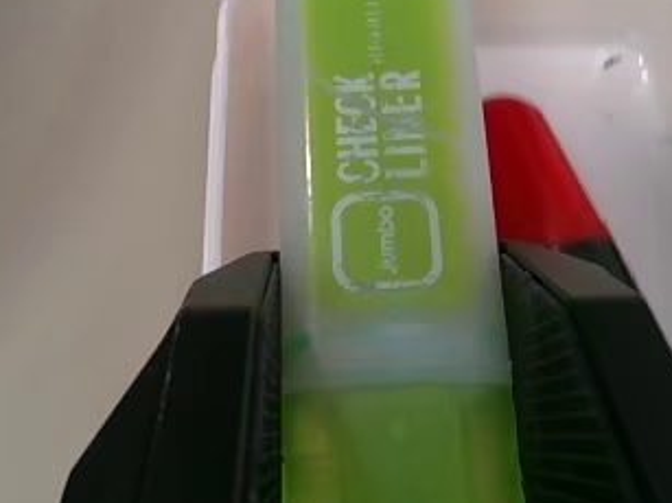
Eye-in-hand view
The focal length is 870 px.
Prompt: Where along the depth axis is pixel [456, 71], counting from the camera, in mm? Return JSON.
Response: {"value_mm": 99}

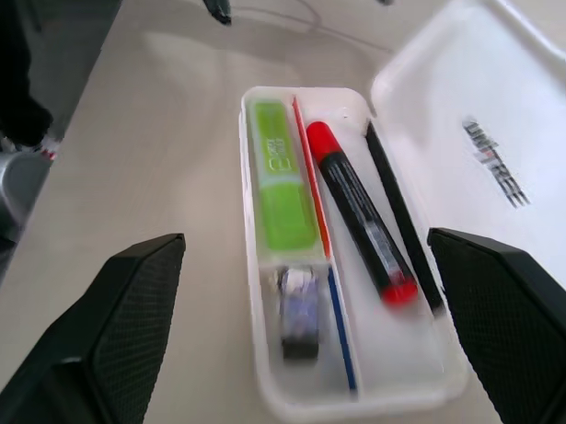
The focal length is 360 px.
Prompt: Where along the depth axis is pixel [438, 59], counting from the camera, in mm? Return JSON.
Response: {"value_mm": 236}

